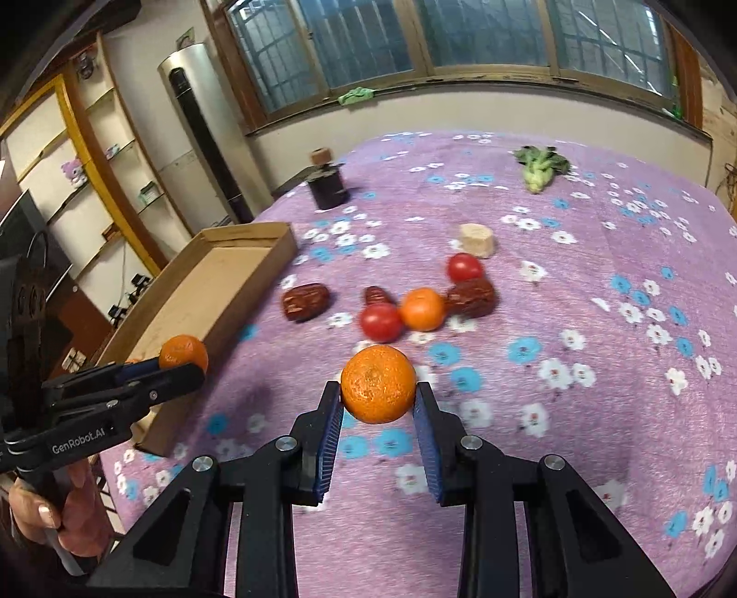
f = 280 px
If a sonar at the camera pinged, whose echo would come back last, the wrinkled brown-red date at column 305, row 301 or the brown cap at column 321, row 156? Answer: the brown cap
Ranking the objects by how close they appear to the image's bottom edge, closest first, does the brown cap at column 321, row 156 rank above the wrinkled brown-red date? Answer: no
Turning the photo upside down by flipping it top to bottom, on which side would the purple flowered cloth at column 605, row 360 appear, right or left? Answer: right
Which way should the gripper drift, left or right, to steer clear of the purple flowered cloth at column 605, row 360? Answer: left
